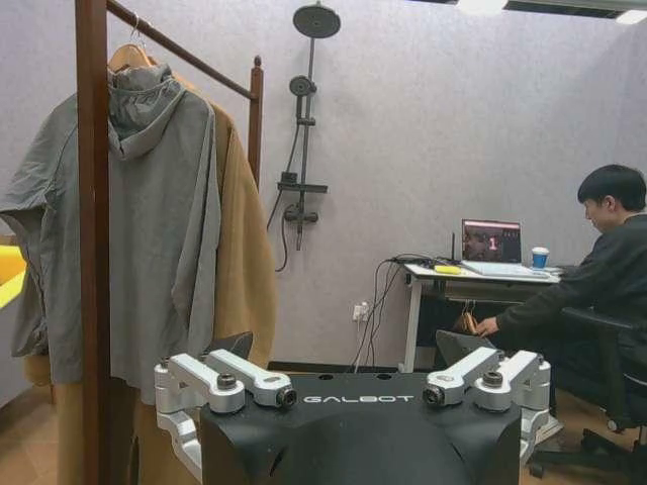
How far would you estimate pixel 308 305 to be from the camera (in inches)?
92.95

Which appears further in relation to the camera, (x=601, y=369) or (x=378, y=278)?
(x=378, y=278)

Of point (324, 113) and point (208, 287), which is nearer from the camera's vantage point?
point (208, 287)

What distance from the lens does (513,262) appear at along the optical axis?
2158 millimetres

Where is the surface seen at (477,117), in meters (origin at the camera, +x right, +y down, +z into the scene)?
(0.866, -0.742, 2.265)

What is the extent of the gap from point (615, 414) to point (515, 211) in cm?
127.7

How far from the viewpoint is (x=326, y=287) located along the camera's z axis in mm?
2351

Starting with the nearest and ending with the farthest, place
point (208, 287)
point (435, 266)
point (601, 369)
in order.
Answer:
point (208, 287)
point (601, 369)
point (435, 266)

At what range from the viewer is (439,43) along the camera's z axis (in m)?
2.211

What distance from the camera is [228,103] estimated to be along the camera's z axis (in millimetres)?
2205

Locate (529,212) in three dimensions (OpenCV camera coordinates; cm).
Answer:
(119.8, -20.7, 233.8)

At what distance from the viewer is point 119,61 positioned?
0.812m

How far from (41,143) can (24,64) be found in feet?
6.280

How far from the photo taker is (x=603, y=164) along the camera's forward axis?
7.491ft

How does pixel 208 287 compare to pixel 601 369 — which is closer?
pixel 208 287

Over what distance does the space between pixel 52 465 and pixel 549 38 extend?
10.121 ft

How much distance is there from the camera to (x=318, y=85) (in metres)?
2.217

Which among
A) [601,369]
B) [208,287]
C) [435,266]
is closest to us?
[208,287]

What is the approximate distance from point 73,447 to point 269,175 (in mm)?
1666

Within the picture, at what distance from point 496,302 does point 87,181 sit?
174.5 centimetres

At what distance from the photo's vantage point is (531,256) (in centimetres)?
237.0

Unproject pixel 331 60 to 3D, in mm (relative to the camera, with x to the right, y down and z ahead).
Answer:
(29, -1042, 2204)

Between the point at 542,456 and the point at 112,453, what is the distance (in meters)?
1.615
